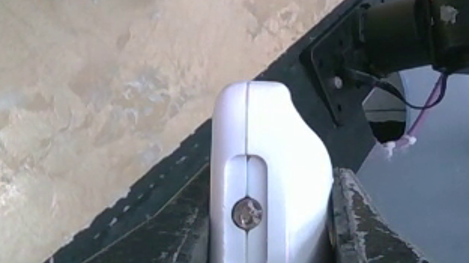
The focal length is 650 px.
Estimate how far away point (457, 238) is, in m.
0.698
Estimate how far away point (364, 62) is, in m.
0.560
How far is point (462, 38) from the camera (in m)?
0.490
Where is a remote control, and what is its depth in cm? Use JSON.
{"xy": [271, 230], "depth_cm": 10.6}
